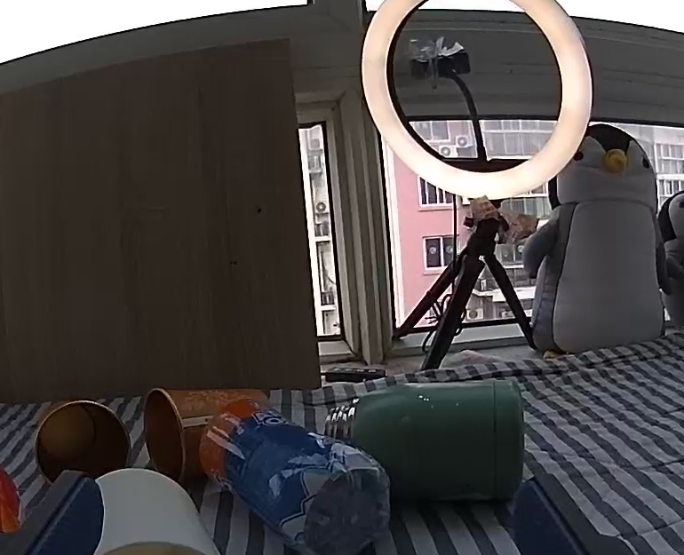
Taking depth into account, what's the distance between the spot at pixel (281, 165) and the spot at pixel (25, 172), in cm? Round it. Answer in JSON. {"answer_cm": 32}
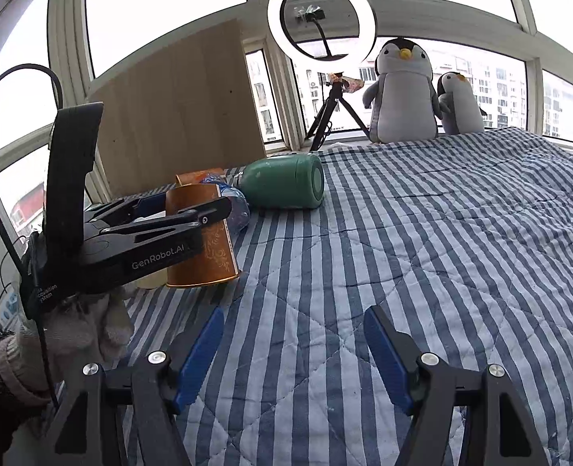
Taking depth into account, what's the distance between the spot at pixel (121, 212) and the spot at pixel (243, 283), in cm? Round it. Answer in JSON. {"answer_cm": 14}
